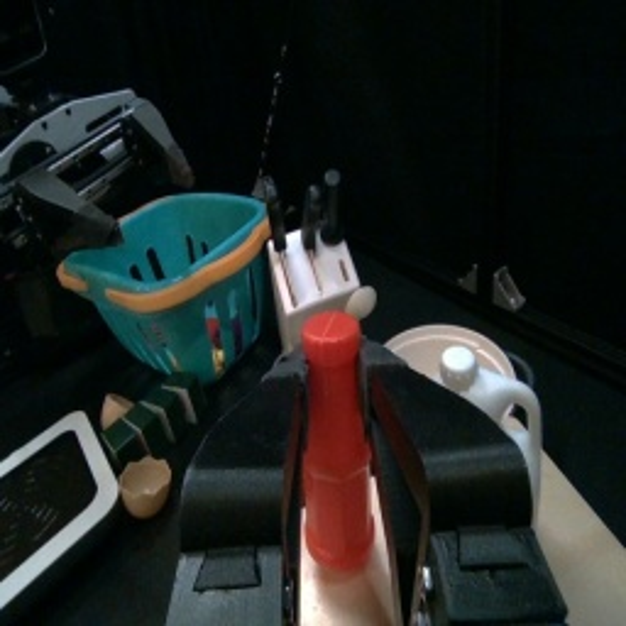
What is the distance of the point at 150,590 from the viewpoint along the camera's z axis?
28.7 cm

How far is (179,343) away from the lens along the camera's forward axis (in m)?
0.403

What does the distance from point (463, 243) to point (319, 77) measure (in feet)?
1.022

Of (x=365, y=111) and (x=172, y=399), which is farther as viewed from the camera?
(x=365, y=111)

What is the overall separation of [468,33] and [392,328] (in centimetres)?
24.1

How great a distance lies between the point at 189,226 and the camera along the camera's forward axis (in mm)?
568

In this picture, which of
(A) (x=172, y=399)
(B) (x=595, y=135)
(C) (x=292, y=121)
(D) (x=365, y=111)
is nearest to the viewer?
(B) (x=595, y=135)

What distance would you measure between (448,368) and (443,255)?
0.375 meters

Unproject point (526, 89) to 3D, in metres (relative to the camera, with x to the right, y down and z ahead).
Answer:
(0.186, -0.147, 0.335)

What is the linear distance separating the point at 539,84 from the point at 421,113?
0.454 ft

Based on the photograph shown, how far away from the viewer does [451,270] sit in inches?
18.45

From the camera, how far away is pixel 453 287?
18.09 inches

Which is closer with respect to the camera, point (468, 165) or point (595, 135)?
point (595, 135)

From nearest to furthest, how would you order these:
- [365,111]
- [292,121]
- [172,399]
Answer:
[172,399], [365,111], [292,121]

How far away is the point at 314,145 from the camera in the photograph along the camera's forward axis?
661 mm

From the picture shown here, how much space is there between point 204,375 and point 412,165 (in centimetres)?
31.5

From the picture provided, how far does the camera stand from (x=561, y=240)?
347 mm

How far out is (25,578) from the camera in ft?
0.947

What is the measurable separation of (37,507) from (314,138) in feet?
1.747

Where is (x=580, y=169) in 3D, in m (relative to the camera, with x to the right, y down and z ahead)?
(0.222, -0.089, 0.318)

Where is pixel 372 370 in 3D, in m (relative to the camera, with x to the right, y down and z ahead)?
(0.017, 0.013, 0.115)

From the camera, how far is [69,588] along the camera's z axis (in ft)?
0.996

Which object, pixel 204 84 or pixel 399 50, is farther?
pixel 204 84
